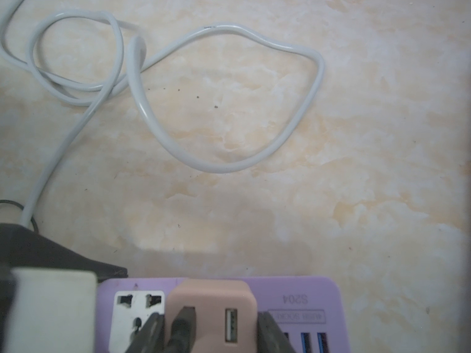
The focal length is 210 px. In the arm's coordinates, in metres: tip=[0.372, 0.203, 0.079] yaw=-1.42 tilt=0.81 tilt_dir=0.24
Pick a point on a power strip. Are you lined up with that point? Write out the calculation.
Power strip: pixel (301, 298)
Where the gripper would land if lowered straight down: (211, 312)
Error right in the image ≈ 0.048 m
Error up in the image ≈ 0.004 m
Image right, in the arm's axes = (cos(yaw), sin(yaw)) = (cos(-1.42), sin(-1.42)) = (0.150, -0.989)
Image up, in the arm's axes = (-sin(yaw), cos(yaw)) = (0.989, 0.150)
Move = error right × image right + error up × image up = 0.048 × (0.150, -0.989) + 0.004 × (0.989, 0.150) = (0.011, -0.047) m
New position = tip + move = (0.372, 0.203) + (0.011, -0.047) = (0.383, 0.156) m
Distance to move = √(0.011² + (-0.047)²) = 0.048 m
Lined up (within 0.02 m)? 0.048 ≥ 0.02, so no
